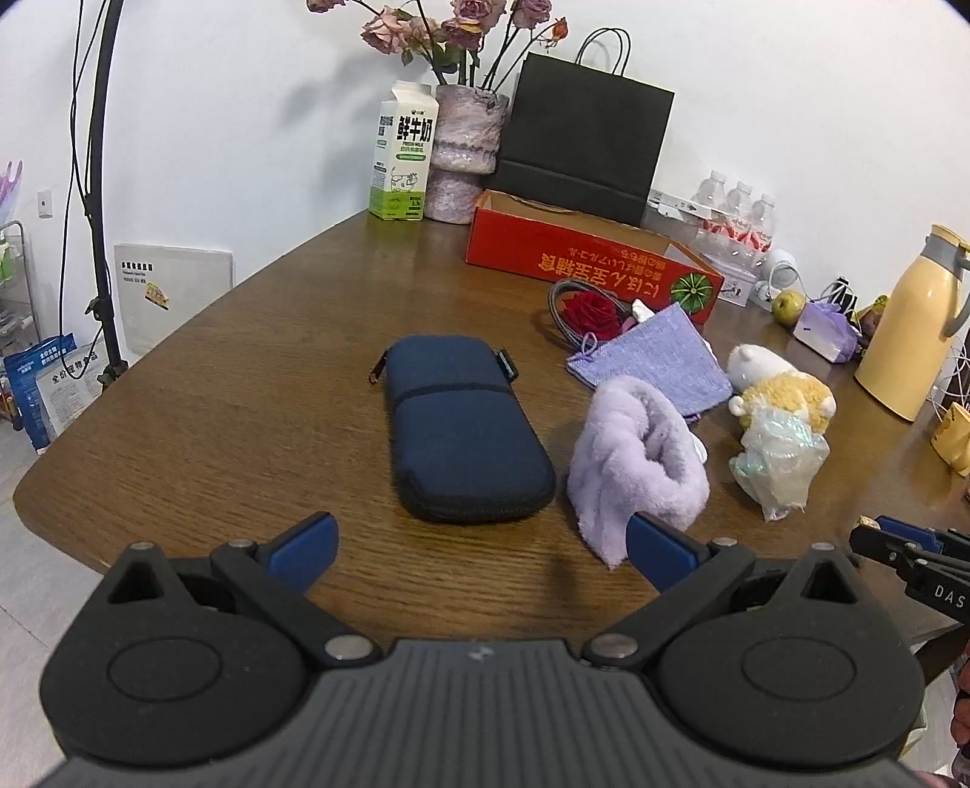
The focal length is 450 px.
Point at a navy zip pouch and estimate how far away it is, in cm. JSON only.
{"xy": [461, 431], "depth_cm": 21.3}
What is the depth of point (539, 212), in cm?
69.3
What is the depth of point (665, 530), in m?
0.114
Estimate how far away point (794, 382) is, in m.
0.297
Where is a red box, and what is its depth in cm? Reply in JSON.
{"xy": [582, 255], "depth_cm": 51.1}
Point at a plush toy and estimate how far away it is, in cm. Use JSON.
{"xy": [782, 394], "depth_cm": 28.3}
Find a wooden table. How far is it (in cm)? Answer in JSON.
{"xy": [243, 413], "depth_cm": 23.1}
